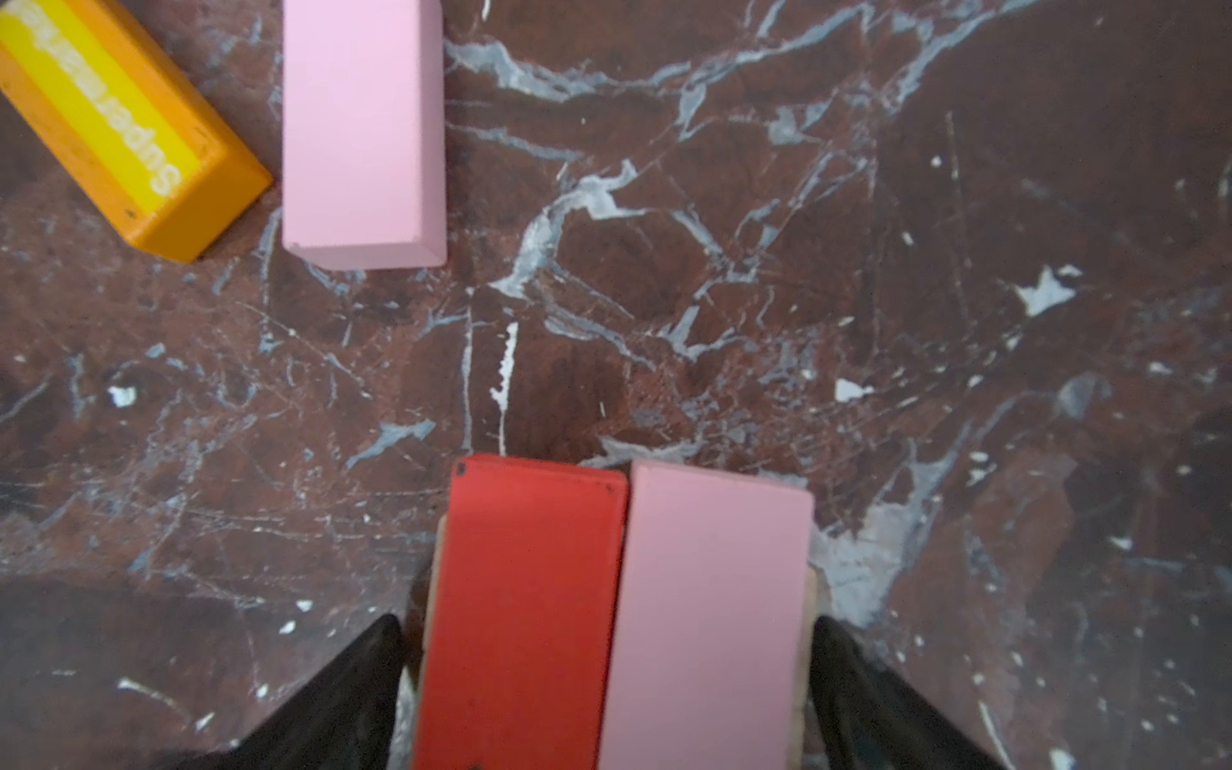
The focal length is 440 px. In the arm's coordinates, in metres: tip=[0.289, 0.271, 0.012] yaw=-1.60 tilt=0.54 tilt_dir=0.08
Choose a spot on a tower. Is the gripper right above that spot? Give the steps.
Tower: at (533, 600)
Going straight down, the gripper lands at: (596, 636)
Gap right in the picture ≈ -0.008 m
Gap up in the picture ≈ 0.016 m
Picture right, in the arm's axes = (cos(yaw), sin(yaw)) = (cos(-1.60), sin(-1.60)) = (-0.029, -1.000)
Picture up, in the arm's axes = (-sin(yaw), cos(yaw)) = (1.000, -0.029)
Move = gap right * picture right + gap up * picture up = -0.008 * (-0.029, -1.000) + 0.016 * (1.000, -0.029) = (0.016, 0.008) m
New position = tip + move = (0.289, 0.271) + (0.016, 0.008) = (0.305, 0.279) m
Distance to move = sqrt(0.016^2 + 0.008^2) = 0.018 m
Lined up (within 0.02 m)? 0.018 < 0.02, so yes
